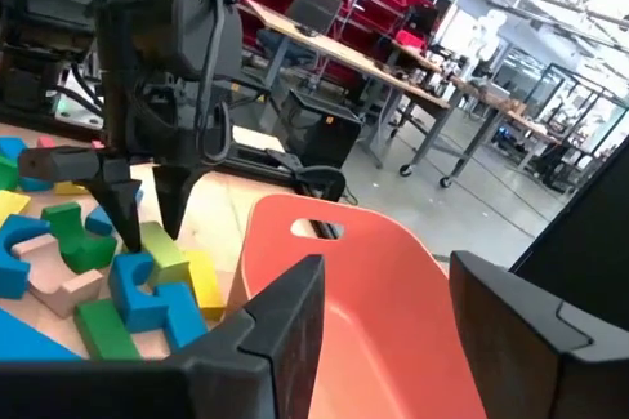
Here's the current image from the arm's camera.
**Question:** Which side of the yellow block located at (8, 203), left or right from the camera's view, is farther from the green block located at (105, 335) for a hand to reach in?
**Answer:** left

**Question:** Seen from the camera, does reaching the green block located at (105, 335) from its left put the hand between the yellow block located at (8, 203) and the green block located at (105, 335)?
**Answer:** yes

